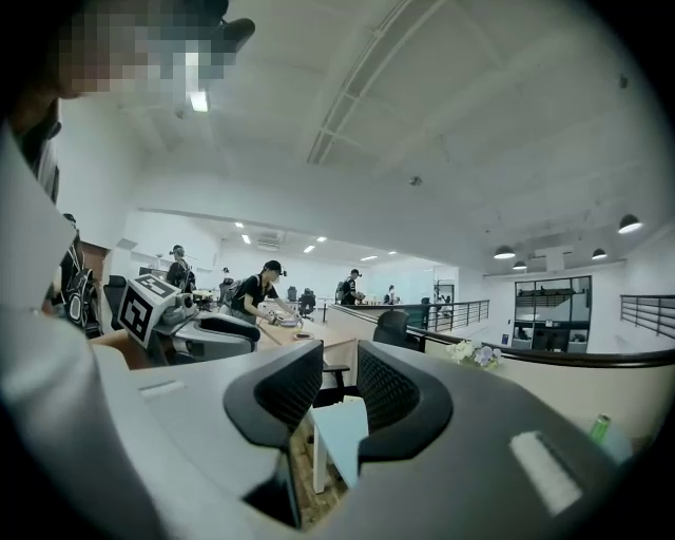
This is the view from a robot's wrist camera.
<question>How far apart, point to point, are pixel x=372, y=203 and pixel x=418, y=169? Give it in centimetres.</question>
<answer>About 108.7 centimetres.</answer>
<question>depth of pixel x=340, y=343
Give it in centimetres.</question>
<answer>It's about 149.6 centimetres away.</answer>
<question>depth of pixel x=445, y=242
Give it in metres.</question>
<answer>Depth: 3.734 metres.</answer>
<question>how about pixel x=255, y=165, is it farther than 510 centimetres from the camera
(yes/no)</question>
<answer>no</answer>
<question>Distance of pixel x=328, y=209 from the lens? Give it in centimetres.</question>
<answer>About 260.3 centimetres from the camera.</answer>
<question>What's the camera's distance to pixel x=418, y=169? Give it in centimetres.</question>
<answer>Approximately 253.3 centimetres.</answer>
